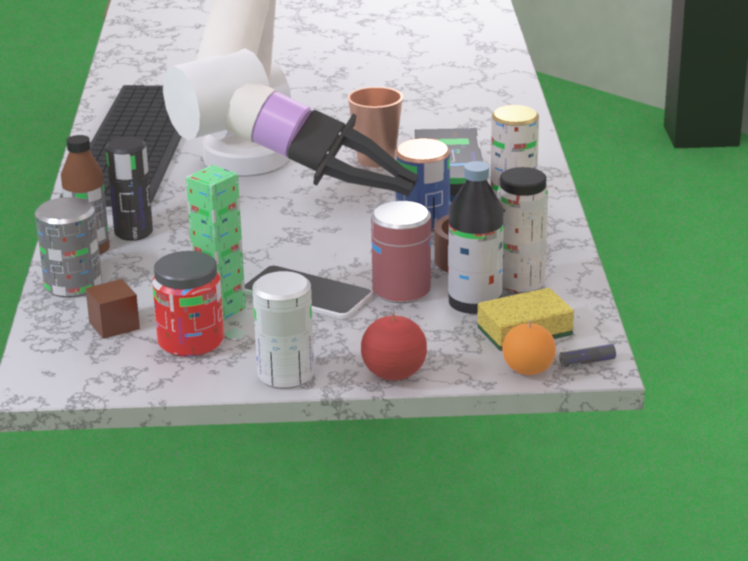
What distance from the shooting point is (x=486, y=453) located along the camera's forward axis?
3.302 metres

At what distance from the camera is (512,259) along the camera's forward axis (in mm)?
2116

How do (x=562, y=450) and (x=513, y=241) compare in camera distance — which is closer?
(x=513, y=241)

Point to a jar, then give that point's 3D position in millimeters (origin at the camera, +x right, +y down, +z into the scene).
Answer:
(523, 228), at (185, -64, 2093)

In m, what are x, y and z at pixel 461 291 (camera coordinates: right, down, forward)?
(0.108, 0.013, 2.088)

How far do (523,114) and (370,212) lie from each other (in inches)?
9.90

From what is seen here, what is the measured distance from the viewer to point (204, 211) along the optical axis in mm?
2028

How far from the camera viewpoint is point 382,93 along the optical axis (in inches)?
98.67

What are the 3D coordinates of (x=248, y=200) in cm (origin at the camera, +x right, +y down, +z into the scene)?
(-17.8, -11.3, 240.0)

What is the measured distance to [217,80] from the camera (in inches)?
84.70

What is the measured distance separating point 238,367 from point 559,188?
2.113 feet

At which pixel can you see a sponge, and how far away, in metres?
(522,311), 2.030 metres

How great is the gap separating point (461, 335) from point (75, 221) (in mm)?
499

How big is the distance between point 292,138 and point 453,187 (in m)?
0.311

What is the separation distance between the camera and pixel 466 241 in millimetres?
2053

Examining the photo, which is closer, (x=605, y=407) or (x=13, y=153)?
(x=605, y=407)

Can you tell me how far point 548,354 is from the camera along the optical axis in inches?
76.44

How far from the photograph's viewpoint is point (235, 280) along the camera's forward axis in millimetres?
2088

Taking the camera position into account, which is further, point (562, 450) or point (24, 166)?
point (24, 166)
